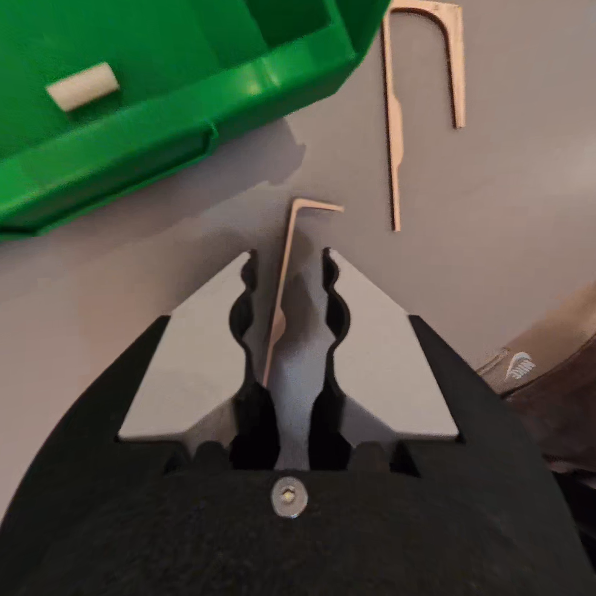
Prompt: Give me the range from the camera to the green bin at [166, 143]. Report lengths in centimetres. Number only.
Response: 9.9

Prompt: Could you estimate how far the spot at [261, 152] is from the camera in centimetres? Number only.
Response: 15.4

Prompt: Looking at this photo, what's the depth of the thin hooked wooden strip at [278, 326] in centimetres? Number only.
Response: 17.0

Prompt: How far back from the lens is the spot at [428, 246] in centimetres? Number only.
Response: 19.2

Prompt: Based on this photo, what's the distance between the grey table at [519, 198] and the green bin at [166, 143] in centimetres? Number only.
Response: 22.3

